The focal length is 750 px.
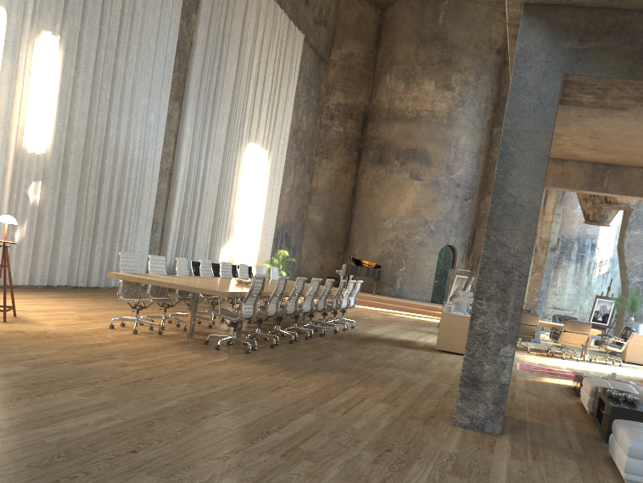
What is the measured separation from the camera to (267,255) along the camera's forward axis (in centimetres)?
2538

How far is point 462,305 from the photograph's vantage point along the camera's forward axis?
22.3 metres

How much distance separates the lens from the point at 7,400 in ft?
17.2

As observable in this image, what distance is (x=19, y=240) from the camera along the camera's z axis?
12.9m

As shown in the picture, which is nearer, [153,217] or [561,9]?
[561,9]

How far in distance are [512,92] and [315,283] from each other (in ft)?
19.9

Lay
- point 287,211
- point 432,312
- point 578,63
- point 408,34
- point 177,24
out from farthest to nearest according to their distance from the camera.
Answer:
point 408,34
point 287,211
point 432,312
point 177,24
point 578,63

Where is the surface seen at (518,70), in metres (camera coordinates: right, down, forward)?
(1.76, -1.51, 6.85)

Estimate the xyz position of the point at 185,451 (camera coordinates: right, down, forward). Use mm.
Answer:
(-865, 1329, 4627)

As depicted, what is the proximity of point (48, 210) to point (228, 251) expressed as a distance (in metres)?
8.68

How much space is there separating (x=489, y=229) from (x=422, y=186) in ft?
71.1

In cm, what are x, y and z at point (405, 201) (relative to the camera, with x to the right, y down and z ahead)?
(315, -147, 2838)

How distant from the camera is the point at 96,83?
1453cm

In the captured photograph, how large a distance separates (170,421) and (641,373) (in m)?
12.8

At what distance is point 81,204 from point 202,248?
5912 millimetres

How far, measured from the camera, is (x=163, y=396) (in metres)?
6.13

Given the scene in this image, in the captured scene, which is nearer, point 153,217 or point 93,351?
point 93,351

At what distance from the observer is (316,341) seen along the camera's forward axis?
1207 cm

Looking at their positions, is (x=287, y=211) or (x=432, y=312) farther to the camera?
(x=287, y=211)

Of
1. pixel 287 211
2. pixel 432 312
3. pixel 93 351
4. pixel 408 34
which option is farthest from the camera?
pixel 408 34

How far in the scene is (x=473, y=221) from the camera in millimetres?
29241

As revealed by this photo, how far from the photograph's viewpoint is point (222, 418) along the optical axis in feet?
18.7

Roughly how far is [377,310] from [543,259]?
5.96 meters
